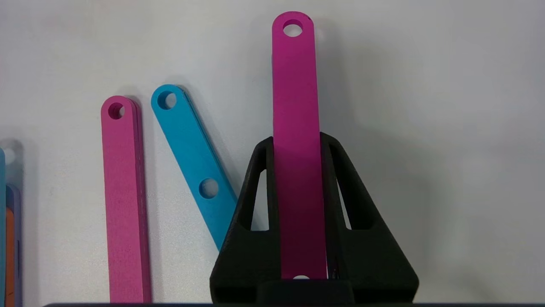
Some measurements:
How far does the pink strip seen at x=298, y=140 lie from the point of view of this shot? Measure in cm. Tell me briefly.

12.0 centimetres or so.

What depth does the camera see the point at x=371, y=192 at? Measure in cm. Answer in a sentence.

The point at x=371, y=192 sits about 13.8 centimetres away.

Can you estimate how far the pink strip seen at x=298, y=140 is from the point at x=433, y=271? Measure in cm. Tell me briefly.

Close to 9.1 centimetres.

how far away is the point at x=480, y=173 from the camera in this shot
Measure in cm. Answer in a sentence.

I'd estimate 13.4 centimetres.

The point at x=85, y=156 to the point at x=480, y=173, how far? Measure in cm. Tell me briefly.

~20.7 centimetres

